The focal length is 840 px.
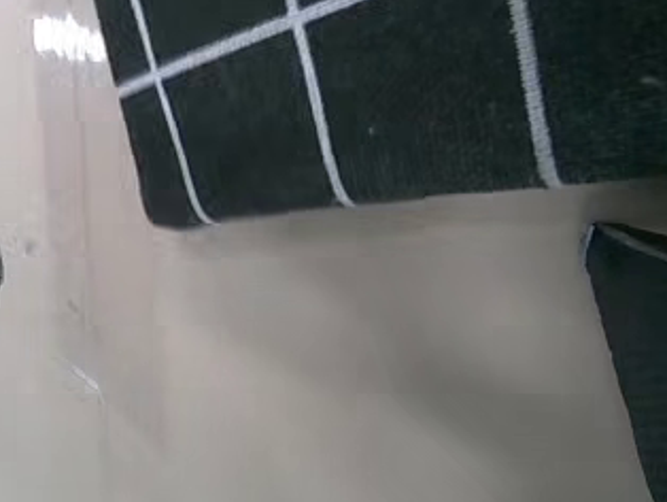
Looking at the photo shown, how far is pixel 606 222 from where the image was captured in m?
0.10

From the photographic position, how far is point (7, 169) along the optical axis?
24.3cm

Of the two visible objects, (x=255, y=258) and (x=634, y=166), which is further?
(x=255, y=258)

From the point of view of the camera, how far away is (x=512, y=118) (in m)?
0.10

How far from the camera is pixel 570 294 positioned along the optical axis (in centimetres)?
10.7

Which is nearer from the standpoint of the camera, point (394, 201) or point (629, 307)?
point (629, 307)

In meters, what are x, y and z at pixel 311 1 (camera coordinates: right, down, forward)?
(-0.003, -0.034, 0.113)

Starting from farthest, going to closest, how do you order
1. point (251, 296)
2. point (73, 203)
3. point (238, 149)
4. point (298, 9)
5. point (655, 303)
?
point (73, 203)
point (251, 296)
point (238, 149)
point (298, 9)
point (655, 303)

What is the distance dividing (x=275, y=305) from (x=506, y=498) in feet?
0.17

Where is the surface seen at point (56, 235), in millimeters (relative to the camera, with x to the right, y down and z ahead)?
(-77, -4, 227)

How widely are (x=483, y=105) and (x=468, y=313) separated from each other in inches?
1.32

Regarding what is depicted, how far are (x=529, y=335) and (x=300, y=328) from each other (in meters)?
0.05

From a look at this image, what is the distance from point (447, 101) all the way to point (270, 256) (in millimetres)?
59

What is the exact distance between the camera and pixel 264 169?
133 mm

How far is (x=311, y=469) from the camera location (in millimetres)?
158

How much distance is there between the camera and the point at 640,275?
0.295 feet

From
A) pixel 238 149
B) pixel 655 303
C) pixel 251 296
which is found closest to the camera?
pixel 655 303

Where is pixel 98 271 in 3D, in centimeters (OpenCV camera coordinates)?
(-6.1, 0.5, 21.2)

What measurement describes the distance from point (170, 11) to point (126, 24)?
0.02m

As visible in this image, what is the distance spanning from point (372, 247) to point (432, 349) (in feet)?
0.06

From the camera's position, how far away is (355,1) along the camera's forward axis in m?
0.11

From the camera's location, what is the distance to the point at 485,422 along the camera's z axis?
123 millimetres

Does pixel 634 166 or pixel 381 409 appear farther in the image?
pixel 381 409
